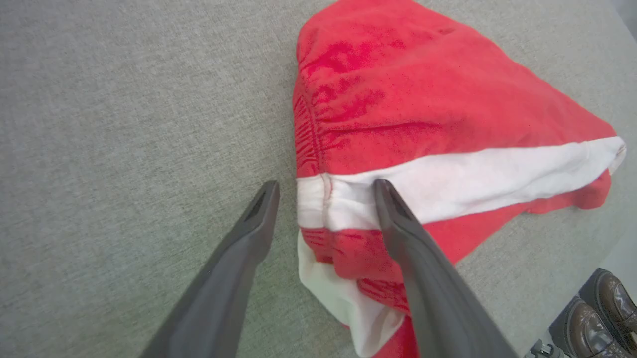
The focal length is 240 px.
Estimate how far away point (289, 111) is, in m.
0.136
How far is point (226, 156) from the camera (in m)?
0.122
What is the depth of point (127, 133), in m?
0.113
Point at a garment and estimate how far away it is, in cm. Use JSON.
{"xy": [428, 115], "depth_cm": 10.4}
